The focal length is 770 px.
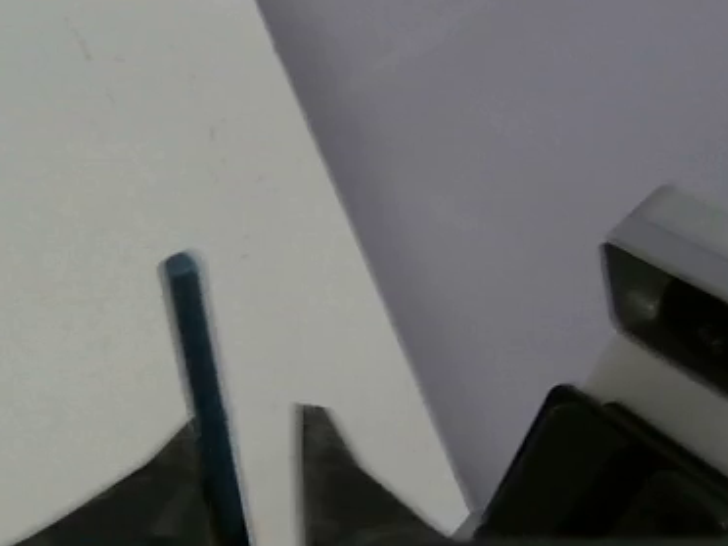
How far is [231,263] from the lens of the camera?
1.916ft

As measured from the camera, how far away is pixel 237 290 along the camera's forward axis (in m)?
0.578

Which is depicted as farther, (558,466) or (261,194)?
(261,194)

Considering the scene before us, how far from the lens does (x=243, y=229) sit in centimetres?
61.3

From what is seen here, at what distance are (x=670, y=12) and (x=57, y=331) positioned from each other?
0.565m

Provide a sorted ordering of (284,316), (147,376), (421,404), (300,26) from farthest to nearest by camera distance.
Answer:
(300,26) → (421,404) → (284,316) → (147,376)

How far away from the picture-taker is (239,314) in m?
0.567

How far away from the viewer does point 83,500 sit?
90mm

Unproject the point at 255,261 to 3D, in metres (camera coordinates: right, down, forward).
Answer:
(-0.087, -0.009, 0.611)

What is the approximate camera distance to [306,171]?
0.737 meters

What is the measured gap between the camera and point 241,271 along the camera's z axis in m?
0.590

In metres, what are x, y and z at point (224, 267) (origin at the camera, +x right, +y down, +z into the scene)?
(-0.106, -0.004, 0.574)

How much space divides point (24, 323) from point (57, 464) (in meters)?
0.080

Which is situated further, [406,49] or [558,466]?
[406,49]

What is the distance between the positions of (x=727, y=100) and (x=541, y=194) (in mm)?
167

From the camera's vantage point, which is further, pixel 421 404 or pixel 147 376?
pixel 421 404

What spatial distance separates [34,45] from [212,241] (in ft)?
0.590

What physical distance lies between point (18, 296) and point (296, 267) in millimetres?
283

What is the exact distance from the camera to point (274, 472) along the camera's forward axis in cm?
53.4

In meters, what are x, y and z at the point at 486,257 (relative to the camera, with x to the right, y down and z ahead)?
(0.119, -0.014, 0.780)

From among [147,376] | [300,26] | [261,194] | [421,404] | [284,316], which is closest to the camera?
[147,376]

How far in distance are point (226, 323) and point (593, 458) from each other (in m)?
0.386

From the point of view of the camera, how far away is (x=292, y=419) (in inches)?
22.56
